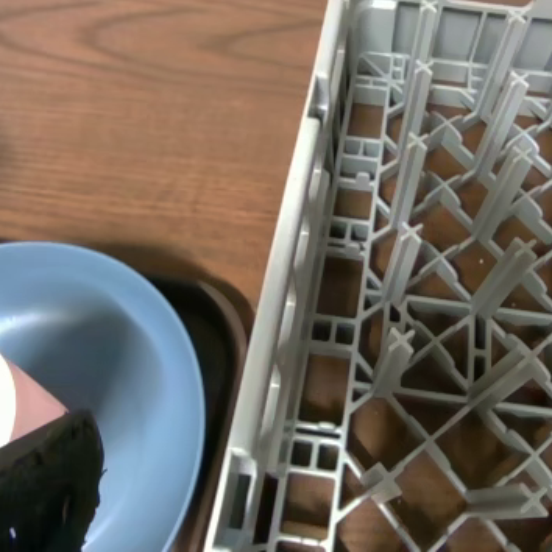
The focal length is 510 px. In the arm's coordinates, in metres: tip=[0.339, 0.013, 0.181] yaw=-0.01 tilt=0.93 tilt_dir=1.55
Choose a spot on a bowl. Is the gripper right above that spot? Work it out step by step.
Bowl: at (74, 317)
Where the gripper would land: (336, 512)
Error right in the image ≈ -0.153 m
Error up in the image ≈ 0.100 m
Image right, in the arm's axes = (cos(yaw), sin(yaw)) = (cos(-0.01), sin(-0.01)) = (1.000, -0.010)
Image up, in the arm's axes = (-sin(yaw), cos(yaw)) = (0.010, 1.000)
Move = error right × image right + error up × image up = -0.153 × (1.000, -0.010) + 0.100 × (0.010, 1.000) = (-0.152, 0.102) m
Goal = tip + move = (0.339, 0.013) + (-0.152, 0.102) = (0.187, 0.115) m
Length of the move = √((-0.152)² + 0.102²) = 0.183 m
Lined up (within 0.02 m)? 0.183 ≥ 0.02, so no
